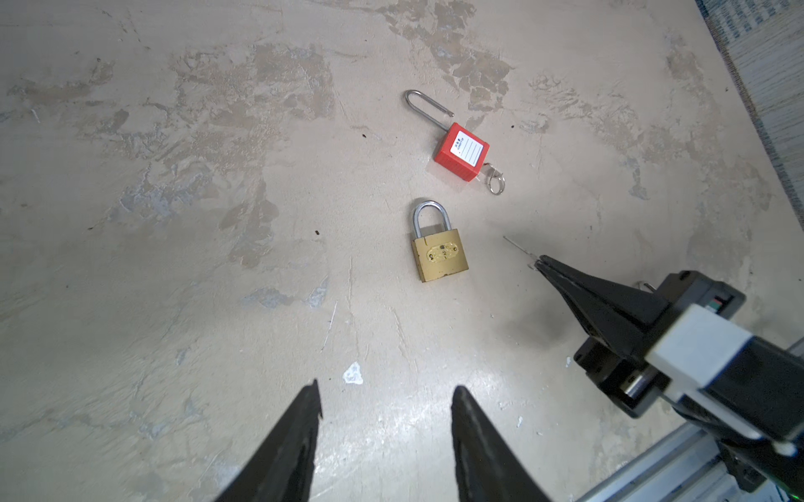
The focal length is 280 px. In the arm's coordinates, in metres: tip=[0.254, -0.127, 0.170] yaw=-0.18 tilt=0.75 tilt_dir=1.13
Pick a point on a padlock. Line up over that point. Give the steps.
Padlock: at (439, 254)
Where the gripper would land: (341, 354)
Offset right in the picture ≈ 0.087 m
Offset up in the picture ≈ 0.083 m
Picture right, in the arm's axes = (cos(yaw), sin(yaw)) = (cos(-0.18), sin(-0.18)) = (0.984, -0.179)
Picture up, in the arm's axes = (-sin(yaw), cos(yaw)) = (0.179, 0.984)
Move = offset right × picture right + offset up × picture up = 0.087 × (0.984, -0.179) + 0.083 × (0.179, 0.984) = (0.100, 0.066) m
Goal = tip + move = (0.254, -0.127) + (0.100, 0.066) = (0.354, -0.061) m
Length of the move = √(0.100² + 0.066²) = 0.120 m
Lined up before moving (within 0.02 m)? 0.120 ≥ 0.02, so no
